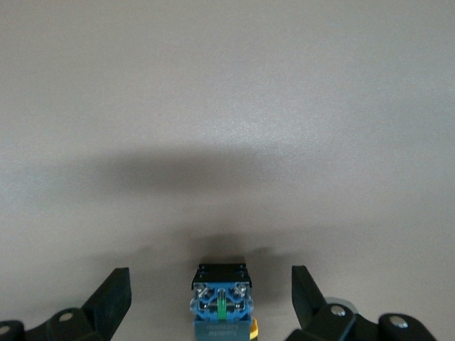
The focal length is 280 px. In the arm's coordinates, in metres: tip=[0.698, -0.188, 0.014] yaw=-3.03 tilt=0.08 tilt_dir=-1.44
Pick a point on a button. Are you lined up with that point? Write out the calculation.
Button: pixel (222, 302)
Going straight down, the gripper lands at: (212, 265)
Gap right in the picture ≈ 0.006 m
Gap up in the picture ≈ -0.016 m
Picture right, in the arm's axes = (cos(yaw), sin(yaw)) = (cos(-3.03), sin(-3.03)) = (-0.994, -0.111)
Picture up, in the arm's axes = (-sin(yaw), cos(yaw)) = (0.111, -0.994)
Move = gap right · picture right + gap up · picture up = 0.006 · (-0.994, -0.111) + (-0.016) · (0.111, -0.994) = (-0.008, 0.015) m
Target = tip + move = (0.698, -0.188) + (-0.008, 0.015) = (0.690, -0.173) m
Length of the move = √((-0.008)² + 0.015²) = 0.017 m
Lined up (within 0.02 m)? 0.017 < 0.02, so yes
